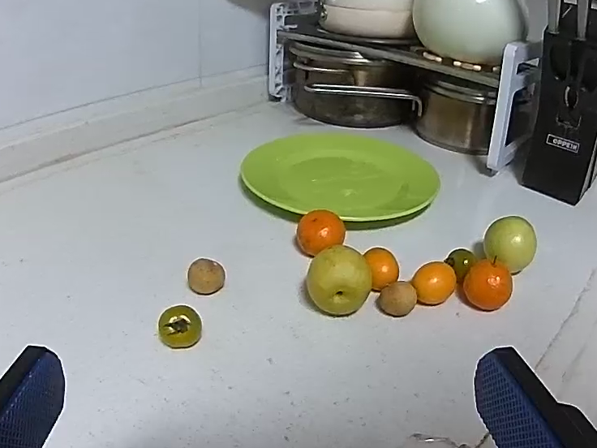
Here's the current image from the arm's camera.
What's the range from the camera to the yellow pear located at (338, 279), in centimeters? About 34.8 cm.
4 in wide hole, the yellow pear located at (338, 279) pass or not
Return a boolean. True
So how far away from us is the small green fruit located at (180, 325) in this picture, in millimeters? About 328 mm from the camera.
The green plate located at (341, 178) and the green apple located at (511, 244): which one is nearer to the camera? The green apple is the nearer one.
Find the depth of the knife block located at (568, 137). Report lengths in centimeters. I'd say 50.6 cm.
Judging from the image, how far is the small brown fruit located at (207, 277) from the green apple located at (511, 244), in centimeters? That's roughly 25.5 cm.
